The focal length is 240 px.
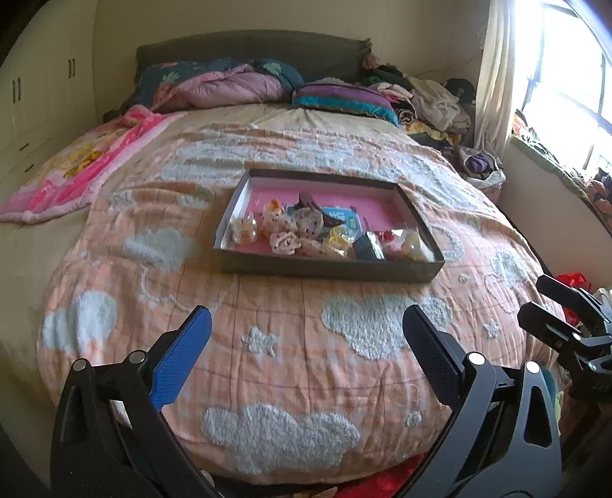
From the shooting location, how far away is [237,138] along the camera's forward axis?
62.4 centimetres

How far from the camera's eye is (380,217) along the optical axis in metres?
0.41

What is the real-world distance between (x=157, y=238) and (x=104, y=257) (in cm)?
9.8

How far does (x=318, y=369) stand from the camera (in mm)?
212

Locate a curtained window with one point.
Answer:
[565,64]

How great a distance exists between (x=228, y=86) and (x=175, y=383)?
4.586 feet

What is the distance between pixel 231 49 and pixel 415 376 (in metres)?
2.29

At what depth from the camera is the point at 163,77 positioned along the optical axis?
0.88 m

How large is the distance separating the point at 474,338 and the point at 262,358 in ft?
0.91

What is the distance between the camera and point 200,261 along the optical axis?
0.29m

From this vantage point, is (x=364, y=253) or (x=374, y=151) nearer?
(x=364, y=253)

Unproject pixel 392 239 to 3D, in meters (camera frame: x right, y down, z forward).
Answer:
(0.125, -0.007, 0.321)

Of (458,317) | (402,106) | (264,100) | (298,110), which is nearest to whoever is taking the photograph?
(458,317)

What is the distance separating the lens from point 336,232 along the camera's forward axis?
1.089 feet

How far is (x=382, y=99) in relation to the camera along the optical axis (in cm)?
114.9

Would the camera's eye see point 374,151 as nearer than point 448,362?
No

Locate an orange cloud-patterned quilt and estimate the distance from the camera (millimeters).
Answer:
(290, 344), 227 millimeters

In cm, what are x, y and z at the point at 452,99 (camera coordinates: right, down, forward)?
(124.2, -122.0, 141.7)

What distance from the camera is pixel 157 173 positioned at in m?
0.47
